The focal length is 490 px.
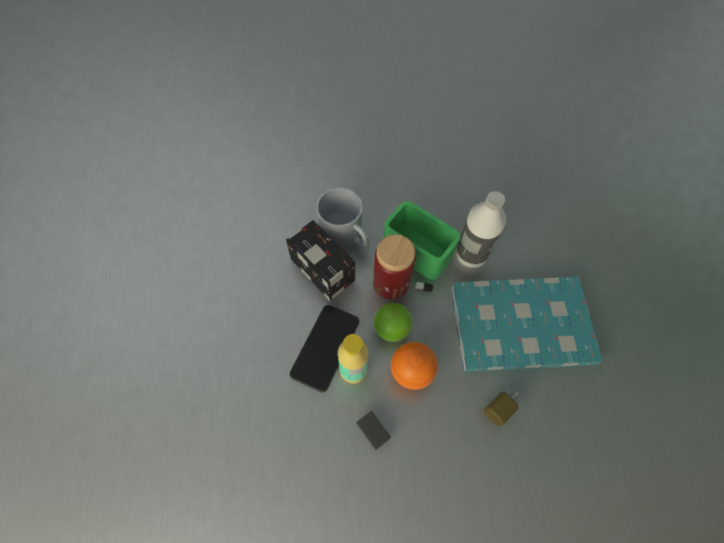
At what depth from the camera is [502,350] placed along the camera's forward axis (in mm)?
866

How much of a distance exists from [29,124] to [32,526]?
856 millimetres

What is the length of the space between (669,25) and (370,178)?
94.7 centimetres

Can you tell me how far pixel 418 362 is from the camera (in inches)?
31.55

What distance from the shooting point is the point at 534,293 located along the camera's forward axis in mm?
917

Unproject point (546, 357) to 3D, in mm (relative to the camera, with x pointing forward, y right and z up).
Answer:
(861, 327, -153)

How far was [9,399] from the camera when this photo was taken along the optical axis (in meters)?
0.840

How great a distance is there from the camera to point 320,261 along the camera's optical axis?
876 millimetres

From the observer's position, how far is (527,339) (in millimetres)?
876

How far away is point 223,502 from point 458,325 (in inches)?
19.64

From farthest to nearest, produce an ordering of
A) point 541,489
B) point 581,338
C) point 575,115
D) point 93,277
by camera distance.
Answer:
point 575,115 > point 93,277 > point 581,338 > point 541,489

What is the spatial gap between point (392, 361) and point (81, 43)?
3.725 ft

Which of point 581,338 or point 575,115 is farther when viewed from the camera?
point 575,115

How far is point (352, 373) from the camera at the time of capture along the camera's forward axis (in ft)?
2.615

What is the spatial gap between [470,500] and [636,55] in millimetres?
1155

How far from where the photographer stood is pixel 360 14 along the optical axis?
4.264ft

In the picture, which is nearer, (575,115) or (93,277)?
(93,277)

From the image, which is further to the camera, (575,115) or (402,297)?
(575,115)

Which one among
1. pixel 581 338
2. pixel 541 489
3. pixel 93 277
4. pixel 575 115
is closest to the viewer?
pixel 541 489

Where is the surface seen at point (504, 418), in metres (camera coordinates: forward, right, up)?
(0.797, 0.234, -0.241)

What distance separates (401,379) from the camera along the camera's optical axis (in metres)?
0.810

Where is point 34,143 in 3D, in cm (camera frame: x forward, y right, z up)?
(109.2, -73.5, 28.8)

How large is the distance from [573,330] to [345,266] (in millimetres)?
431
